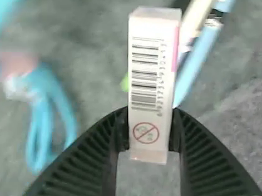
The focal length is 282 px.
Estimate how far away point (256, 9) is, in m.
0.20
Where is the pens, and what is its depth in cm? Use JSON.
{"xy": [212, 4], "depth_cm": 19.5}
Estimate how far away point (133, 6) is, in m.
0.20
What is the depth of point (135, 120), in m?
0.12
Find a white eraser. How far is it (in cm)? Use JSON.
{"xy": [150, 79], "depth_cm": 10.9}
